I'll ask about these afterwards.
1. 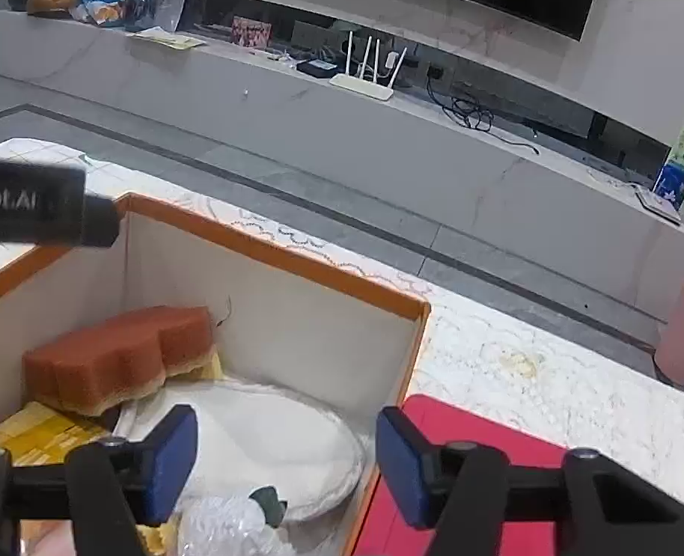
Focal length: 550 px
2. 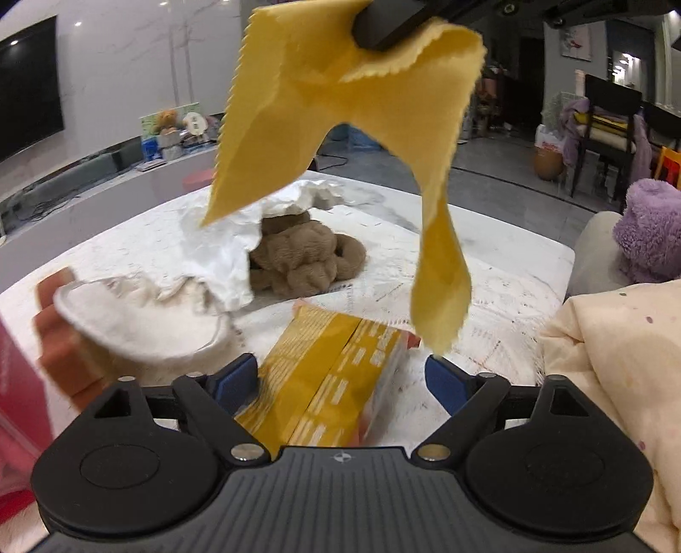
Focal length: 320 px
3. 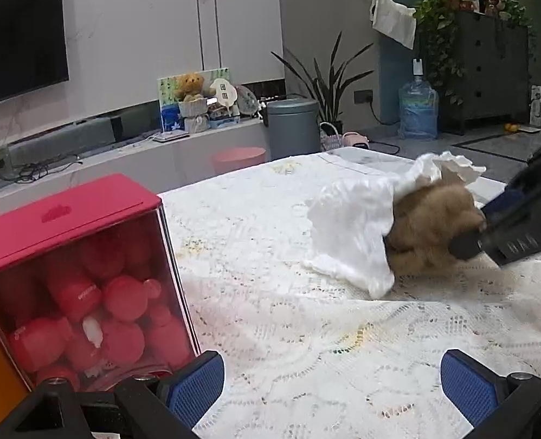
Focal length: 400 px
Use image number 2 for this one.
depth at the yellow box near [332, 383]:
14.8cm
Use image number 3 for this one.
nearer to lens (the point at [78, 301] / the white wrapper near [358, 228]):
the point at [78, 301]
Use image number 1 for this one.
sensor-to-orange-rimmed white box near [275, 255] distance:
34.8cm
